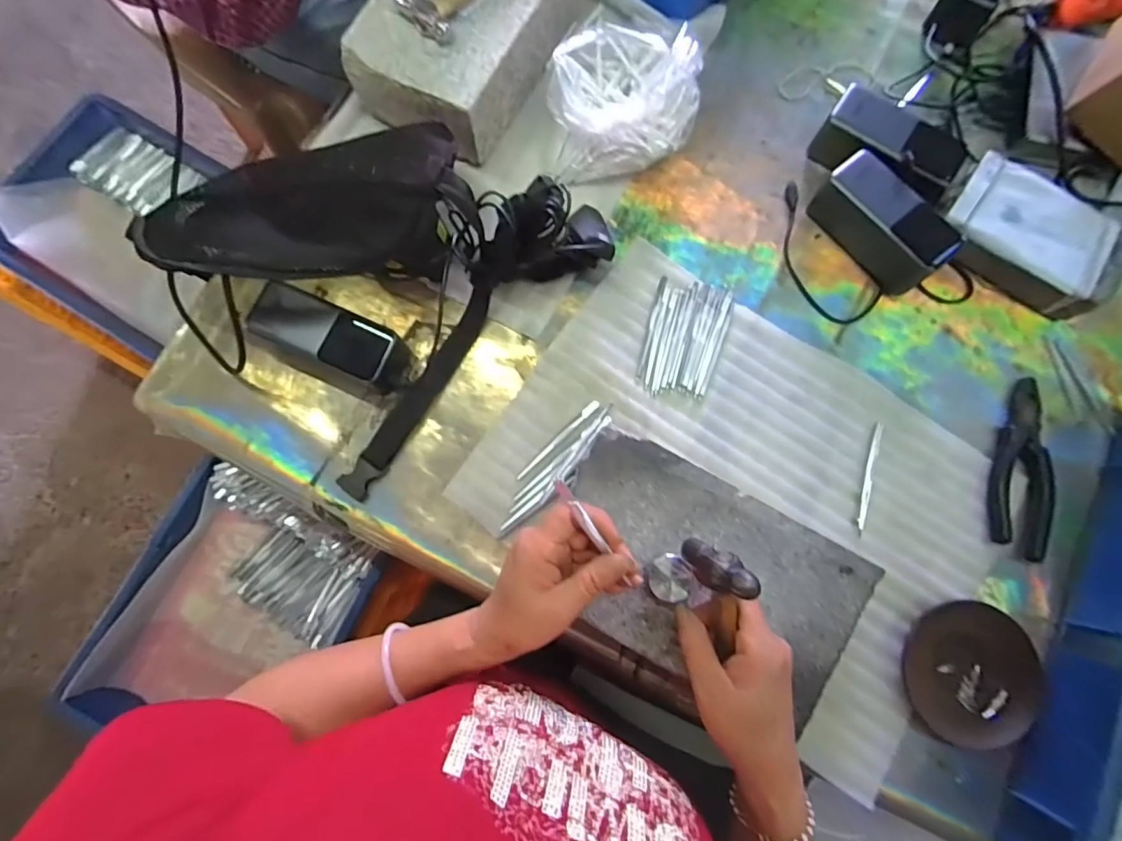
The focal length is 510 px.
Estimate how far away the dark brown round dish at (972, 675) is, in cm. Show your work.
Edge pixels: (970, 599), (971, 750)
True size across the line of sight ≈ 12.6 cm
Size in the image = √((971 - 970)² + (750 - 599)²) = 151 px
Distance from the camera = focal length × true size / size in the image = 510 × 12.6 / 151 = 42.6 cm
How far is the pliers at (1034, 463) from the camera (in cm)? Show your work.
Edge pixels: (1034, 379), (1017, 554)
True size across the line of sight ≈ 16.1 cm
Size in the image = √((1034 - 1017)² + (554 - 379)²) = 176 px
Distance from the camera = focal length × true size / size in the image = 510 × 16.1 / 176 = 46.7 cm
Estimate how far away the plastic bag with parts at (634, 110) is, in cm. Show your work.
Edge pixels: (596, 17), (596, 180)
True size across the line of sight ≈ 16.1 cm
Size in the image = 180 - 17 = 163 px
Distance from the camera = focal length × true size / size in the image = 510 × 16.1 / 163 = 50.4 cm
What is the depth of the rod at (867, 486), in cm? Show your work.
Edge pixels: (878, 421), (857, 535)
True size across the line of sight ≈ 10.7 cm
Size in the image = √((878 - 857)² + (535 - 421)²) = 116 px
Distance from the camera = focal length × true size / size in the image = 510 × 10.7 / 116 = 47.0 cm
